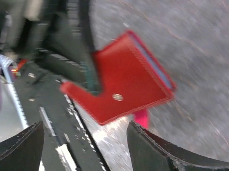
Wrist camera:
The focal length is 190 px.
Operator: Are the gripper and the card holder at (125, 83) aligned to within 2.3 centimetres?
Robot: nope
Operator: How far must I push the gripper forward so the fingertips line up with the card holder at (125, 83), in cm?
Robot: about 5.0 centimetres
